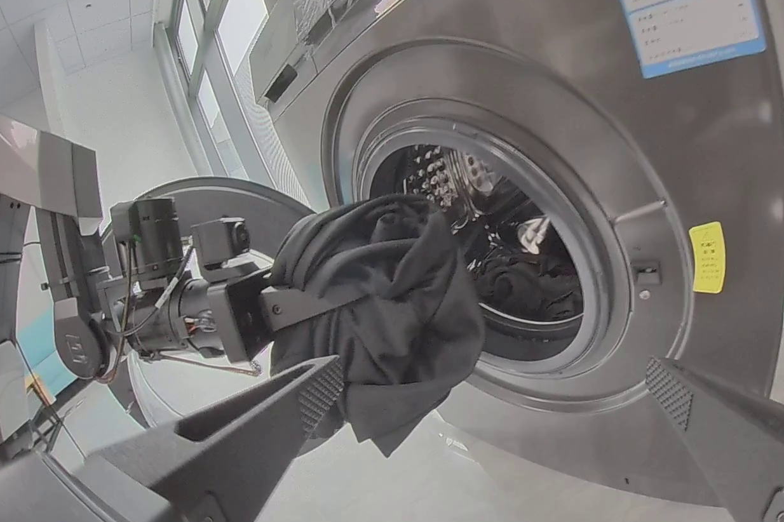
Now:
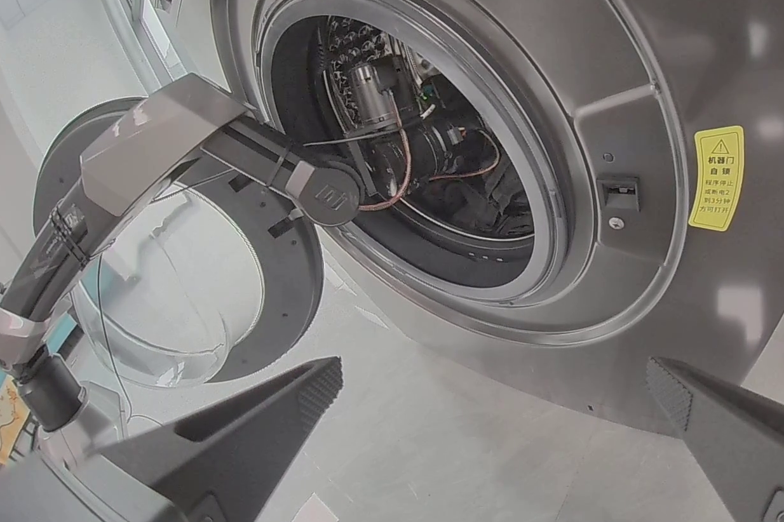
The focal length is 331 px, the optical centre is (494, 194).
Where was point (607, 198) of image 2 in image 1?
[637, 277]
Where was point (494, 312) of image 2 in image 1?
[541, 388]
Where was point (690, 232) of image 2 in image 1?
[696, 297]
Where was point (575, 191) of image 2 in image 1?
[614, 272]
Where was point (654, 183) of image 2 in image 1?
[668, 264]
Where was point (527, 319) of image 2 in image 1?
[572, 392]
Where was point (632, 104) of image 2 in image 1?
[650, 213]
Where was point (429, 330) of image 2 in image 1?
[471, 411]
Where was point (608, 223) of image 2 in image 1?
[639, 295]
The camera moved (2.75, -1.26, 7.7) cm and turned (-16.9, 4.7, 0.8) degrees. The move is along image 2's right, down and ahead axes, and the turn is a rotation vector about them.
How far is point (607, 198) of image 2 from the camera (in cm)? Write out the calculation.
Match in image 1: (637, 277)
Lens distortion: too large to triangulate
Depth by eye: about 16.8 cm
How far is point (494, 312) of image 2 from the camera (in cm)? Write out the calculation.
Match in image 1: (541, 388)
Lens distortion: too large to triangulate
Depth by eye: about 34.2 cm
